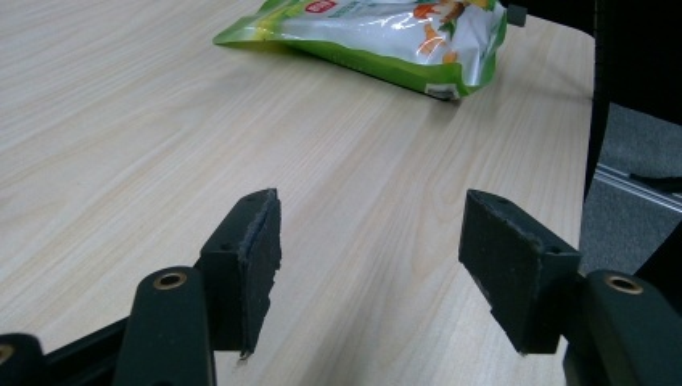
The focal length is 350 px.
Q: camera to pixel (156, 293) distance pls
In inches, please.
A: 2.5in
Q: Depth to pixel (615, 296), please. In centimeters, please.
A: 6.1cm
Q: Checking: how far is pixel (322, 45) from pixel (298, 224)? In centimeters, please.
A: 14.7cm
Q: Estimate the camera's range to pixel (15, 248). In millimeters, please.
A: 155mm
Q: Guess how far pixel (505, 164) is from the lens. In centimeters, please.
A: 22.0cm
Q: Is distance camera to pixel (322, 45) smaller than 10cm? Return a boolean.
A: false
